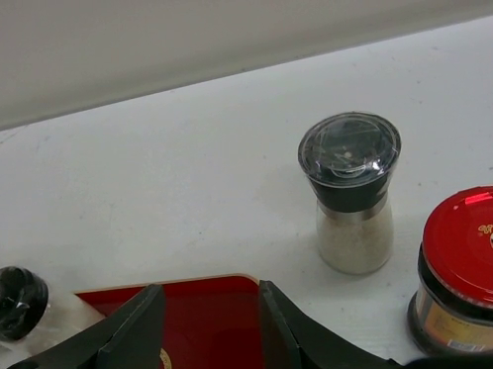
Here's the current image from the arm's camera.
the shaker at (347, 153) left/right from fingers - Right 8.2 cm
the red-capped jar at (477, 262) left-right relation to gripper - Right
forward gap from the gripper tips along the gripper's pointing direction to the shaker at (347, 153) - 11.4 cm
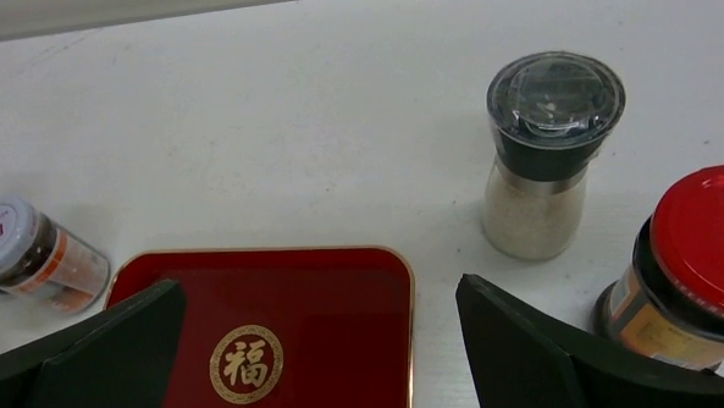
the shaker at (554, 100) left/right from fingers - Right 11.0 cm
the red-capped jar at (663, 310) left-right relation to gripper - Right
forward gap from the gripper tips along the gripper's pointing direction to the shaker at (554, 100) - 11.0 cm
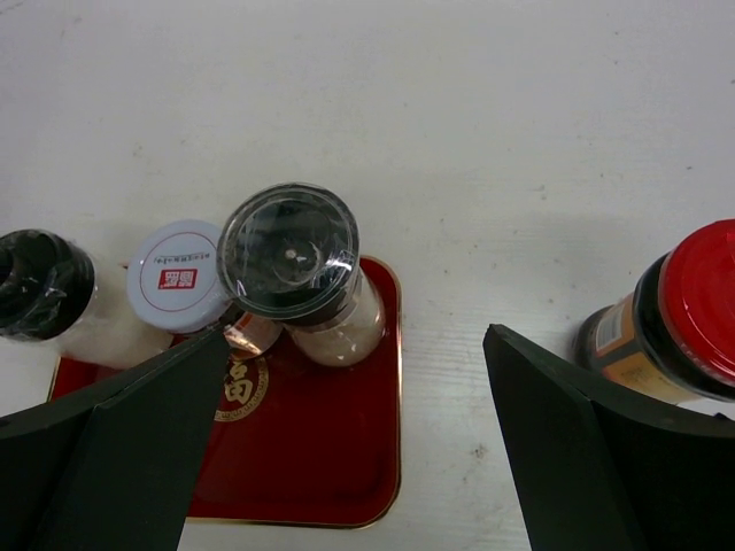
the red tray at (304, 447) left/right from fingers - Left 3.6 cm
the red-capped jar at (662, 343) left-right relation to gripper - Right
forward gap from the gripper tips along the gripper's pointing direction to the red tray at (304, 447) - 2.3 cm
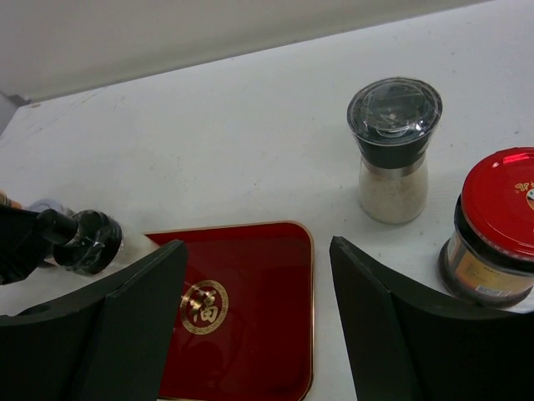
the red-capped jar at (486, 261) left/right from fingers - Right 12.8 cm
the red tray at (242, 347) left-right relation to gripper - Left
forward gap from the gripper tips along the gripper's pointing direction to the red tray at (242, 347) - 1.4 cm
